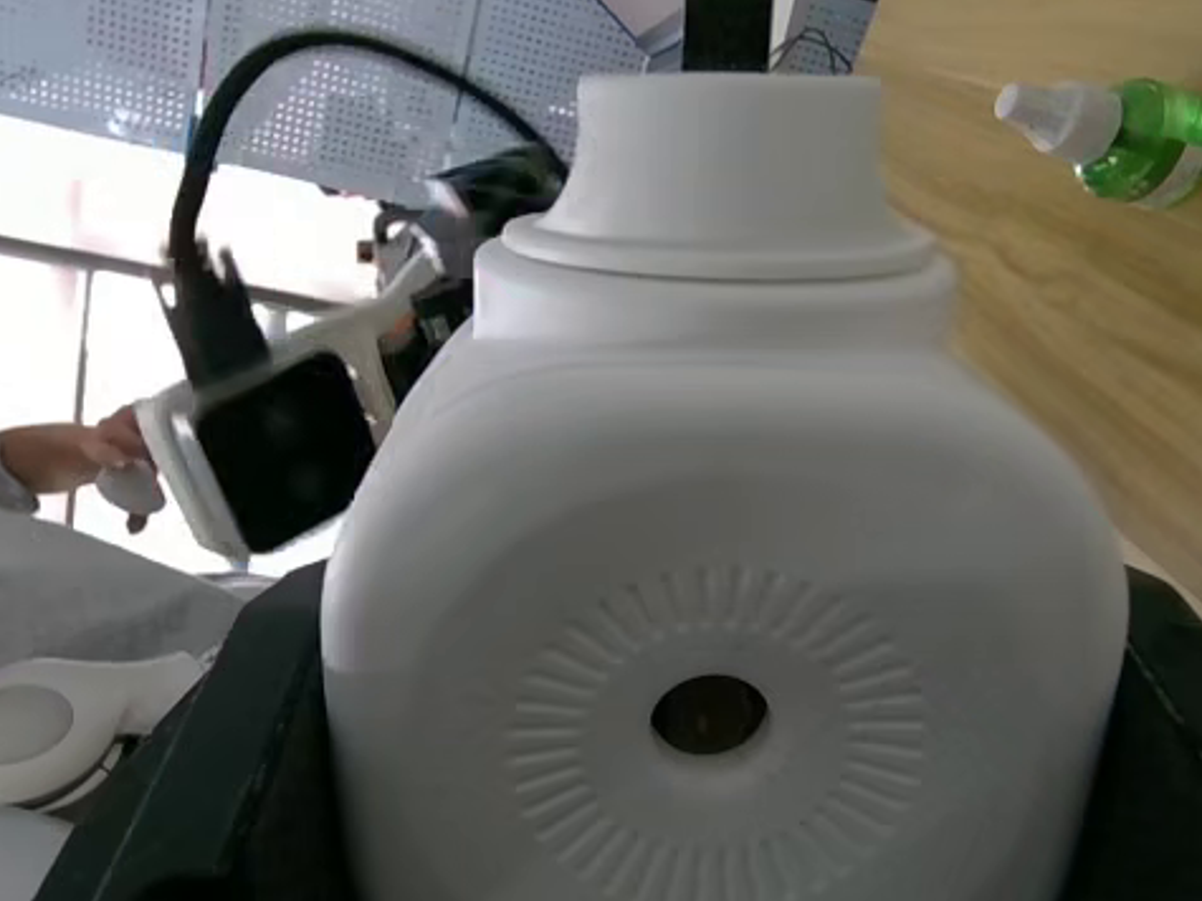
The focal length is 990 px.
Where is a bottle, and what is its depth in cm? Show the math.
Pixel: (1140, 142)
Opposite edges: (1107, 89), (1107, 198)
Size in the image = 198 - 89 = 109 px
True size ~ 4.4 cm
Distance = focal length * true size / size in the image = 990 * 4.4 / 109 = 40.0 cm
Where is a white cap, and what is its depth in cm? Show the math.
Pixel: (1071, 120)
Opposite edges: (1008, 124), (1119, 124)
Size in the image = 1119 - 1008 = 111 px
True size ~ 4.1 cm
Distance = focal length * true size / size in the image = 990 * 4.1 / 111 = 36.6 cm
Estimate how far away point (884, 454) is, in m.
0.064
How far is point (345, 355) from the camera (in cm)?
26.3
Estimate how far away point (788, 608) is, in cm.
6.8
